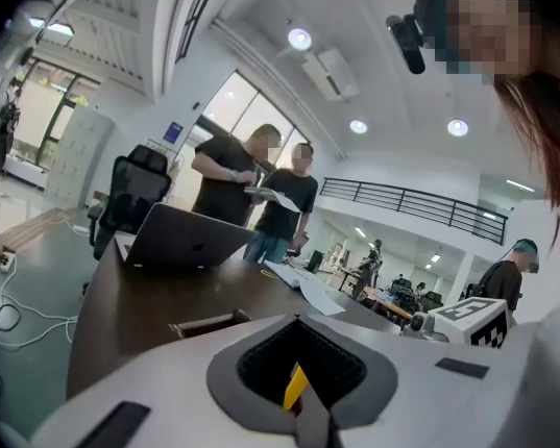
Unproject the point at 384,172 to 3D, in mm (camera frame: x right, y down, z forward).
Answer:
(3410, -1790, 4517)

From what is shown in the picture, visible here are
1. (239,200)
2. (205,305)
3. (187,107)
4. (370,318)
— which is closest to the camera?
(205,305)

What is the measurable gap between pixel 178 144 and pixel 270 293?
3.778 metres

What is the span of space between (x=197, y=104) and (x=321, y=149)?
4346mm

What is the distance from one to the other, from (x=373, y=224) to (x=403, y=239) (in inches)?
42.92

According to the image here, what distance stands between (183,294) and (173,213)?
0.195 m

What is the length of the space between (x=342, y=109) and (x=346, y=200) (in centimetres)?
307.3

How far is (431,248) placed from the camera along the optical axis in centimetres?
340.2

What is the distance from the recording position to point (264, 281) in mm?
646

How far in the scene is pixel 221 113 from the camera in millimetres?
3506

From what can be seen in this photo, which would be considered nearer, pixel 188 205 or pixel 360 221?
pixel 188 205

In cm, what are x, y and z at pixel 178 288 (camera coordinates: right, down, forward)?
(-24.7, 14.9, 33.1)

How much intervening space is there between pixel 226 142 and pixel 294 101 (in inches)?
182.43

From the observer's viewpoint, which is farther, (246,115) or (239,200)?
(246,115)

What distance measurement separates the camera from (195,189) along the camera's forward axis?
3.682m

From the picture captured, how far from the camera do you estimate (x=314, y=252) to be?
6758 millimetres

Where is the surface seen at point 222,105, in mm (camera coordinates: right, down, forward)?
(-1477, -3000, 3456)

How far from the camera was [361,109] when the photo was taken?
4.035m

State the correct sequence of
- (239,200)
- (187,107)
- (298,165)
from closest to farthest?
(239,200), (298,165), (187,107)

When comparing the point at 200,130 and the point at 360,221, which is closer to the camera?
the point at 200,130

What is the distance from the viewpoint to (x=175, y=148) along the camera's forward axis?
9.653 ft

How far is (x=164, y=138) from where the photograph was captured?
2708mm

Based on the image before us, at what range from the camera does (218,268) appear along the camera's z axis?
0.571 metres
